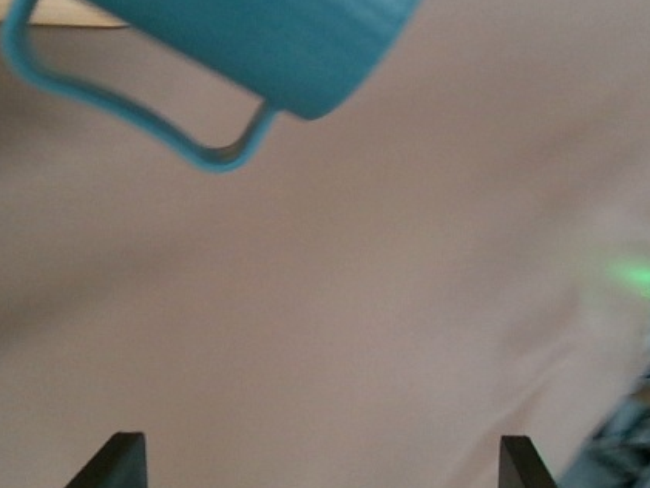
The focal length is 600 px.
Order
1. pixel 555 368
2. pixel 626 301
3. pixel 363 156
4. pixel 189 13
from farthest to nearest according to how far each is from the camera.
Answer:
pixel 626 301 > pixel 555 368 > pixel 363 156 > pixel 189 13

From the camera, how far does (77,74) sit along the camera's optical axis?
368 mm

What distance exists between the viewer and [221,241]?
0.467m

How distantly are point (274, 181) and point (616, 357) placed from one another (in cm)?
92.7

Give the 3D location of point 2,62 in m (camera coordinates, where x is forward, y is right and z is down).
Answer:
(0.340, -0.180, -0.102)

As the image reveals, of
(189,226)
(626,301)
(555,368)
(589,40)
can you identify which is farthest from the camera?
(626,301)

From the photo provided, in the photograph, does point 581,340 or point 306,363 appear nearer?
point 306,363

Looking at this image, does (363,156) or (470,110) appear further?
(470,110)

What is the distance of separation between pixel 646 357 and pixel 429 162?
3.051ft

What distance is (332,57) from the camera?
0.160m

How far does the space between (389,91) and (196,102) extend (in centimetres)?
19.5

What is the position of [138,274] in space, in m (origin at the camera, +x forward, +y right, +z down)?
(0.429, -0.130, 0.021)

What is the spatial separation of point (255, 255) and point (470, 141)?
28.7 centimetres

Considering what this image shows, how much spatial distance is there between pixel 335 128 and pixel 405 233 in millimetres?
150

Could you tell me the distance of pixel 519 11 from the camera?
0.638 metres

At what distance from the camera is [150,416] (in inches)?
18.34

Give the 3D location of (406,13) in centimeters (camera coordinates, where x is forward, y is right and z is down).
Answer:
(15.3, 2.1, -6.0)

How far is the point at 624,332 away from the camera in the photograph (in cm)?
112.4

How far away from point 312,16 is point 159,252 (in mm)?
312

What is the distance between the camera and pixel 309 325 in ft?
1.814

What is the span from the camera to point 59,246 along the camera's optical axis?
38.8 cm

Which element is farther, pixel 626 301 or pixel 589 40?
pixel 626 301

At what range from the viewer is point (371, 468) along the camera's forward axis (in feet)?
2.210
